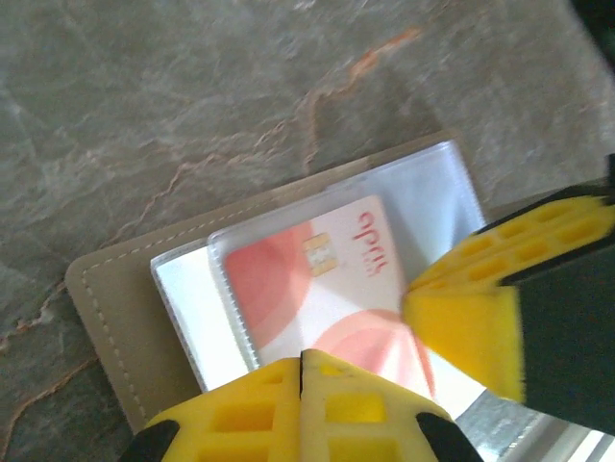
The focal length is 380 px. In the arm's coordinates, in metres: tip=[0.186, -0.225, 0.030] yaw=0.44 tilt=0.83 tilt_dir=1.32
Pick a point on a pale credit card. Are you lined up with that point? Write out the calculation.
Pale credit card: pixel (317, 289)
Going straight down, the gripper lands at: (266, 359)
Error right in the image ≈ 0.012 m
Error up in the image ≈ 0.020 m
Image right, in the arm's axes = (cos(yaw), sin(yaw)) = (cos(0.44), sin(0.44)) = (0.905, 0.426)
Image up, in the arm's axes = (-sin(yaw), cos(yaw)) = (-0.426, 0.905)
Move = error right × image right + error up × image up = 0.012 × (0.905, 0.426) + 0.020 × (-0.426, 0.905) = (0.002, 0.023) m
Goal = tip + move = (0.186, -0.225) + (0.002, 0.023) = (0.188, -0.202) m
Length of the move = √(0.002² + 0.023²) = 0.023 m
Lined up (within 0.02 m)? 0.023 ≥ 0.02, so no
